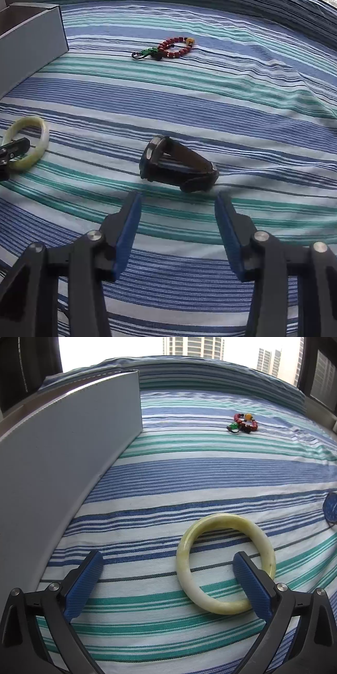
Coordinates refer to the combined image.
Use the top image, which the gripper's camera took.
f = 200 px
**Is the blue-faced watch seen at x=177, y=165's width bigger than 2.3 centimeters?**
yes

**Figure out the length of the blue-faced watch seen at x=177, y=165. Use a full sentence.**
Along its longest axis, the blue-faced watch seen at x=177, y=165 measures 7.1 centimeters.

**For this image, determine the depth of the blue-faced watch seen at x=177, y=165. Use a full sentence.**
The blue-faced watch seen at x=177, y=165 has a depth from the camera of 18.2 centimeters.

